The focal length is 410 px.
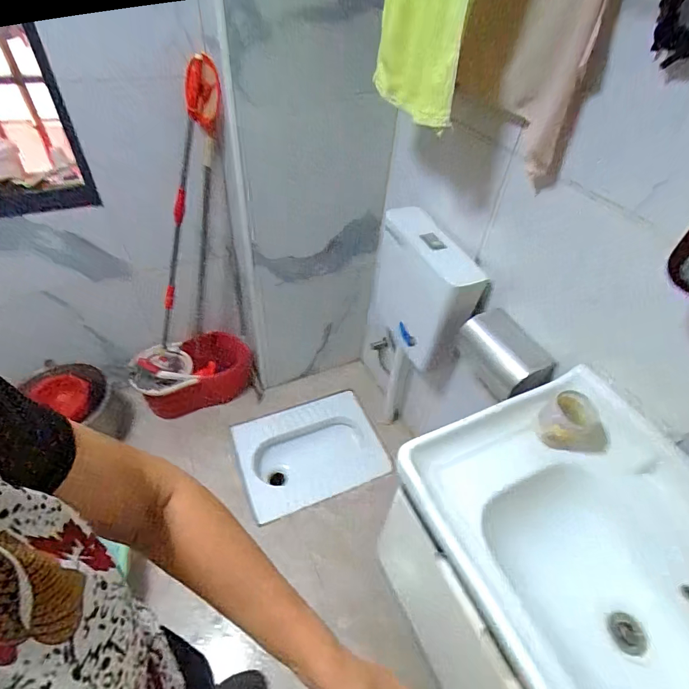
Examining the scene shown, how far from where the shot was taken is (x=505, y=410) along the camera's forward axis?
842mm

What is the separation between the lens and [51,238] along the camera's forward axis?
48.95 inches

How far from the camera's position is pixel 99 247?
1312 mm

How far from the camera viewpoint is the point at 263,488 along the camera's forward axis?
5.225ft

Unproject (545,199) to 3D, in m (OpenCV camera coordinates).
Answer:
(0.449, -0.324, 0.907)

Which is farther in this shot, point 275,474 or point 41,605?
point 275,474

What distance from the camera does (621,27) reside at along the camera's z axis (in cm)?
65.9

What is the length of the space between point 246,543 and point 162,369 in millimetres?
1337

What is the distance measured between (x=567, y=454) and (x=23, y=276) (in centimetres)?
157.5

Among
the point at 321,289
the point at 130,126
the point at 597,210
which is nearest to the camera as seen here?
the point at 597,210

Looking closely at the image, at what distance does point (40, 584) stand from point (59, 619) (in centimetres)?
2.3

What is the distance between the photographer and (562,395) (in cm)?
80.4

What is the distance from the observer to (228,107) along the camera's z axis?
3.535 ft

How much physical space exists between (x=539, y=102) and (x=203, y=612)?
162.6cm

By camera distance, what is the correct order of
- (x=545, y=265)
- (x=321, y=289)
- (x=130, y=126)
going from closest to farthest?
(x=545, y=265) → (x=130, y=126) → (x=321, y=289)

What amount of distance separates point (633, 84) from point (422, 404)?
52.11 inches

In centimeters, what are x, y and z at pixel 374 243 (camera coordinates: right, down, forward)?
(11.9, -40.1, 161.4)

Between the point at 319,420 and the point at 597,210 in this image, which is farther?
the point at 319,420

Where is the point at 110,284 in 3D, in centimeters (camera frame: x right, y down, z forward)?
(-79.5, -20.2, 138.1)

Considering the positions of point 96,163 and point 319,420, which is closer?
point 96,163

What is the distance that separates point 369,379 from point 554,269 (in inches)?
40.86

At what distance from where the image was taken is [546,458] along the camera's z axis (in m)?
0.822

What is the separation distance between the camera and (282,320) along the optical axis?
1.866 m
